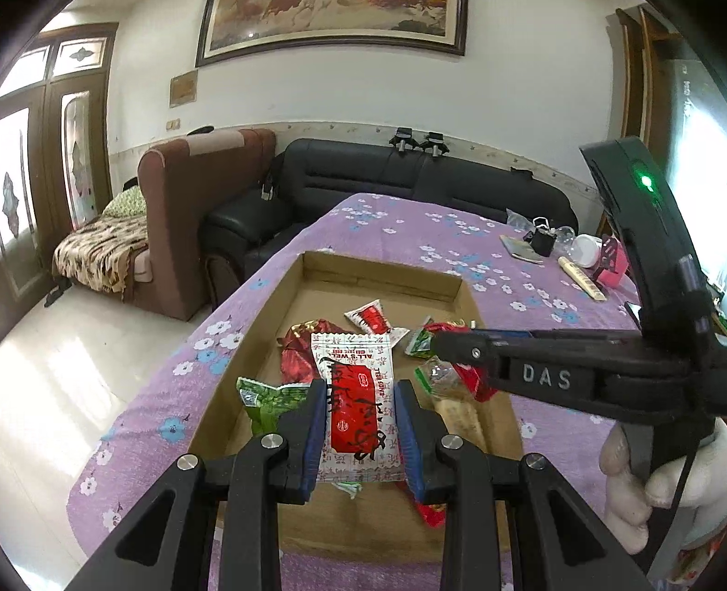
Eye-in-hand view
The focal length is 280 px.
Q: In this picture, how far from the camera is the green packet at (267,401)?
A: approximately 0.160 m
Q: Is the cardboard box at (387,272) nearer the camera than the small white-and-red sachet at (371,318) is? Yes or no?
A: no
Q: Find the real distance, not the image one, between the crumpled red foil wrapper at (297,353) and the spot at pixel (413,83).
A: approximately 1.791 m
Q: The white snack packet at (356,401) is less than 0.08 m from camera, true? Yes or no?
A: no
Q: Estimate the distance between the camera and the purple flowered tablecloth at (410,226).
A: approximately 0.582 m
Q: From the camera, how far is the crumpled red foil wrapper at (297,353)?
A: approximately 0.203 m
